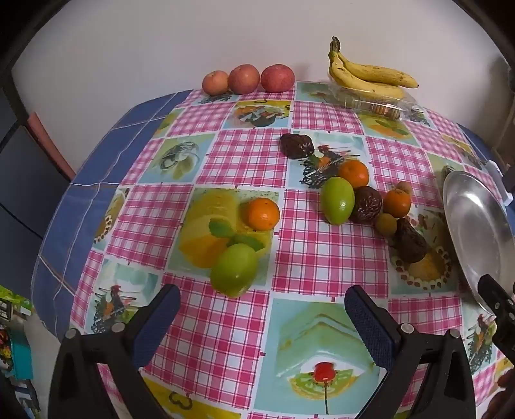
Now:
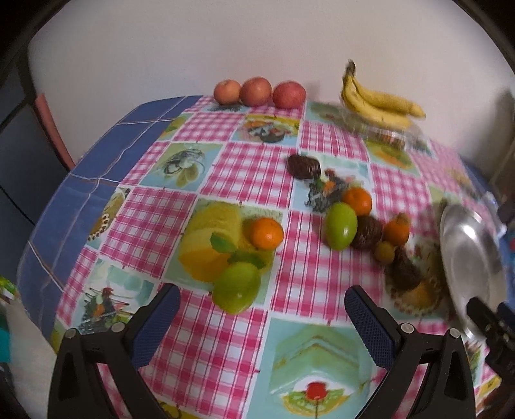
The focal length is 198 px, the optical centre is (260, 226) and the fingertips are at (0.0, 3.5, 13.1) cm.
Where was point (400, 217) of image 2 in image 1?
[400, 187]
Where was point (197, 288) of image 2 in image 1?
[199, 275]
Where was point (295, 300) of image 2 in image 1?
[297, 279]
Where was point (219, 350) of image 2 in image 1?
[224, 335]
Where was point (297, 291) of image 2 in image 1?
[298, 269]
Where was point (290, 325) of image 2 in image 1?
[293, 304]
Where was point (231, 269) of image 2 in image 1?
[228, 251]
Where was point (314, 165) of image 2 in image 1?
[306, 142]
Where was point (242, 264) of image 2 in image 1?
[239, 247]
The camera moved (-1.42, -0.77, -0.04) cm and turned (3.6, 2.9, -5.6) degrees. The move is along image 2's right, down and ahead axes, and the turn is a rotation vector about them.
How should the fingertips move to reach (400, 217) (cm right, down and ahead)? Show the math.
In image 1: (400, 187)
Lens distortion: noticeable, but triangulation still works here
Without the rotation = (400, 187) rotated by (-3.6, -2.9, 5.6) degrees = (387, 214)
Shift in x = 387 − 400 = -13 px
Pixels from centre = 387 − 260 = 127 px
Depth = (focal length × move right − pixels from centre × move ahead) ÷ shift = (198 × (-1.42) − 127 × (-0.04)) ÷ (-13) = (-281.16 − (-5.08)) ÷ (-13) = -276.08 ÷ (-13) = 21.2 cm
Right of the camera ≈ 18.3 cm
Down from the camera ≈ -1.2 cm
From the fingertips = (right, down, depth) − fingertips = (18.3, -1.2, 21.2) − (0.0, 3.5, 13.1) = (18.3, -4.7, 8.1) cm
Would closing now pinch that exact spot? no
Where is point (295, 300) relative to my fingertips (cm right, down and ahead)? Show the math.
In image 1: (297, 279)
Lens distortion: too large to triangulate
Depth ≈ 18.3 cm
Right of the camera ≈ 3.5 cm
Down from the camera ≈ 7.2 cm
From the fingertips = (right, down, depth) − fingertips = (3.5, 7.2, 18.3) − (0.0, 3.5, 13.1) = (3.5, 3.7, 5.2) cm
Would closing now pinch that exact spot? no
